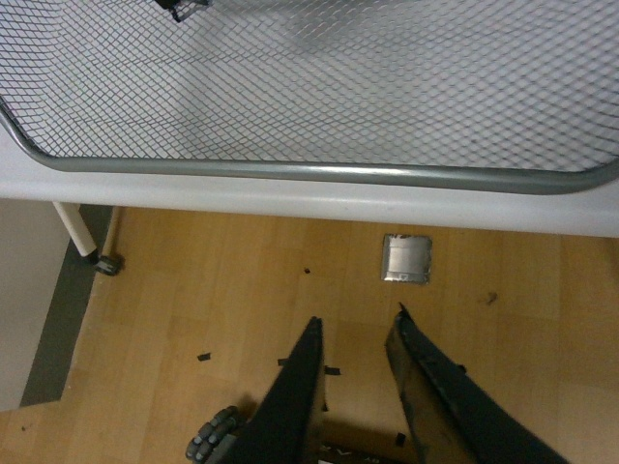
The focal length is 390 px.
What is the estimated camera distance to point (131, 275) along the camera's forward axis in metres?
1.109

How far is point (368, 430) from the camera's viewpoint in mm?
849

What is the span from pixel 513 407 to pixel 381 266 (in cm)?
40.1

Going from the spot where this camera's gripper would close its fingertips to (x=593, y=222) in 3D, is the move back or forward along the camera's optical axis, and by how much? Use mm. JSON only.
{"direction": "forward", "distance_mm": 82}

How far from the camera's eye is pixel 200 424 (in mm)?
950

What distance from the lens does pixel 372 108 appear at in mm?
224

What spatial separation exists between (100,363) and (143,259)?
31.2cm

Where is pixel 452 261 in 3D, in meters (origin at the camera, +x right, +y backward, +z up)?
(0.328, -0.887, -0.057)

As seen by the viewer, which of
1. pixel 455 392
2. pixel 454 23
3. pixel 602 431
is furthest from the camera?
pixel 602 431

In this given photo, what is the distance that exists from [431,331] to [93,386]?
3.014 feet

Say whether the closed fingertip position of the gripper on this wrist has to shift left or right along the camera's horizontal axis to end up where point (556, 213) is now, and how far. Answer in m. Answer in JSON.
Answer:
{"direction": "right", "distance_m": 0.112}

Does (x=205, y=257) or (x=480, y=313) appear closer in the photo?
(x=480, y=313)

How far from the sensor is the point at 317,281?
956mm

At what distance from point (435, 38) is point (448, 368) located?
20.9 cm

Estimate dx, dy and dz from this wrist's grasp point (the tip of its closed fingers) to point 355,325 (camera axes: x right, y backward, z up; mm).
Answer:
(100, -808, -186)

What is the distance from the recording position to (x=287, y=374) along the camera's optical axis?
7.6cm

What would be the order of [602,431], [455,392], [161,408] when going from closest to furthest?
[455,392]
[602,431]
[161,408]

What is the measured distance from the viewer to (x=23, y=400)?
0.981 meters

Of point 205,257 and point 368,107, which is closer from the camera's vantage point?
point 368,107

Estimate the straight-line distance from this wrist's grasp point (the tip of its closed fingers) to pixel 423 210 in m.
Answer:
0.123

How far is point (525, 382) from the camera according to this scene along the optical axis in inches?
31.41

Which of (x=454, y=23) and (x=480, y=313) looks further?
(x=480, y=313)

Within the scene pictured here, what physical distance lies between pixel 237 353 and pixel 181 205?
0.784 m

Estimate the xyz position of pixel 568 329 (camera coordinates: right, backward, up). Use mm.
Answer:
(542, -800, -194)

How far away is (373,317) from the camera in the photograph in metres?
0.902

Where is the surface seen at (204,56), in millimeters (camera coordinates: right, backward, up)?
(-73, -265, 125)

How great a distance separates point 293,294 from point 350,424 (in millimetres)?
326
